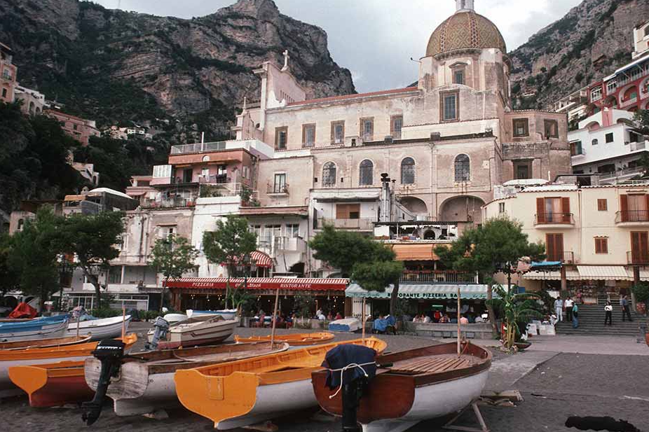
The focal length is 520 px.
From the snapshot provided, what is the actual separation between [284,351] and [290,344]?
328 cm

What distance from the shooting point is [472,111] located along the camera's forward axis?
142 feet

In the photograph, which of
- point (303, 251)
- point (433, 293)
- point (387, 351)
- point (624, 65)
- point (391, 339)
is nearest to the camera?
point (387, 351)

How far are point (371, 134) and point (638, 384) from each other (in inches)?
1504

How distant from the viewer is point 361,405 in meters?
6.26

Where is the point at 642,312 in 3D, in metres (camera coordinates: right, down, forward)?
(16.00, 4.87, 26.09)

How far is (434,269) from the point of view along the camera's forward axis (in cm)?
3027

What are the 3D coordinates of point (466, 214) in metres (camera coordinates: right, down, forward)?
(10.79, -0.11, 39.54)

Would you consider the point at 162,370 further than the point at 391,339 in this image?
No

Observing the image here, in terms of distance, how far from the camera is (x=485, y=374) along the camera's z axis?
25.2 ft

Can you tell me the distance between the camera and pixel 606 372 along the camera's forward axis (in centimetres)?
1208

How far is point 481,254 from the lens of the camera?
73.8ft

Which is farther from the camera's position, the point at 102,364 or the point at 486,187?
the point at 486,187

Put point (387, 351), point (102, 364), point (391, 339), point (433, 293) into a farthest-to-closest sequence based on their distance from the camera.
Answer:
point (433, 293), point (391, 339), point (387, 351), point (102, 364)

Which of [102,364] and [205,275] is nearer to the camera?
[102,364]

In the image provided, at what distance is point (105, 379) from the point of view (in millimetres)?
8295

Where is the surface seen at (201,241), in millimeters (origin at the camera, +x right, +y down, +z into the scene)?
(-8850, 1816, 37568)

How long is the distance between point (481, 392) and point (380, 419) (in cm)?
300

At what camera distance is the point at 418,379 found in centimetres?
615

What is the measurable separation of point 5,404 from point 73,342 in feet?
9.34

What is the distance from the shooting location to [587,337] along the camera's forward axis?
2271cm

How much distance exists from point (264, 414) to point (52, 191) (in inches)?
2489

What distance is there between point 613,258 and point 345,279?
51.8 ft
